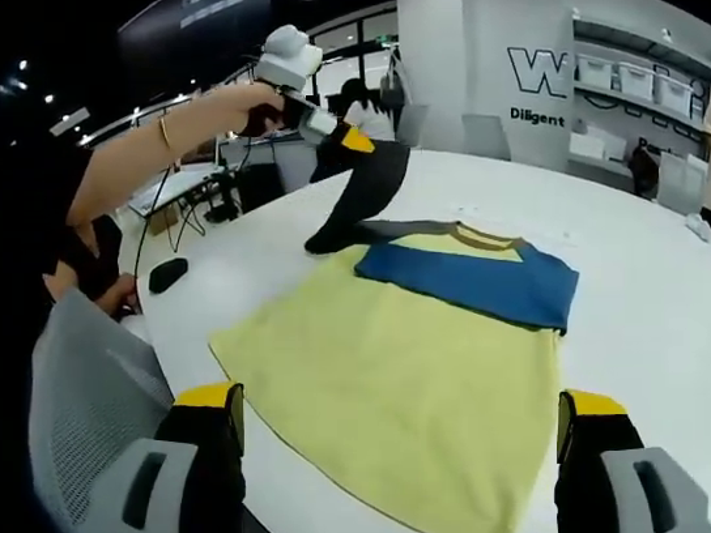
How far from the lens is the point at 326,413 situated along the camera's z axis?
8.62 inches

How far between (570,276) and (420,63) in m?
2.591

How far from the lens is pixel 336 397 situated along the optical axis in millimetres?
232

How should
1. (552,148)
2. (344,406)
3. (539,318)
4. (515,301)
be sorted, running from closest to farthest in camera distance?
(344,406), (539,318), (515,301), (552,148)

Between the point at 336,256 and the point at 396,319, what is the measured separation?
0.542 feet

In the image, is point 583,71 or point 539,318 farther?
point 583,71

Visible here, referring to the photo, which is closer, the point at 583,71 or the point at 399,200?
the point at 399,200

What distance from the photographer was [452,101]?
2046 millimetres

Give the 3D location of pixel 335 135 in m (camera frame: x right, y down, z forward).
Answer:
(-0.027, -0.152, 0.295)

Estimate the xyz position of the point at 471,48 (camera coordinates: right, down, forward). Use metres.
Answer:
(0.970, -2.021, 1.779)

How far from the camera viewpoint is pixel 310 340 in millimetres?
296

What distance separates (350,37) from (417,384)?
4342 mm

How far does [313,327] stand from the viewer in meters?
0.312

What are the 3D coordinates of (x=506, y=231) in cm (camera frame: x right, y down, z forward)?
(27.2, -6.4, 44.4)

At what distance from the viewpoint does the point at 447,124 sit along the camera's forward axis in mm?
2177

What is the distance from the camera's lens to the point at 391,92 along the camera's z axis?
7.353 ft

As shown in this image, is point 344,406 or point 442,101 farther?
point 442,101

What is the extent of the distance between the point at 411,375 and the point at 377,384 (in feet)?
0.108

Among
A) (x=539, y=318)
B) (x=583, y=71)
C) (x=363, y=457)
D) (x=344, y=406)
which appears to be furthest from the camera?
(x=583, y=71)

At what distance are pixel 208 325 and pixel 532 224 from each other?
23.15 inches

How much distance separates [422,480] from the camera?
0.156 m

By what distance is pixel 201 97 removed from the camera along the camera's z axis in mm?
224

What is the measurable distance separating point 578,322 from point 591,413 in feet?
0.851
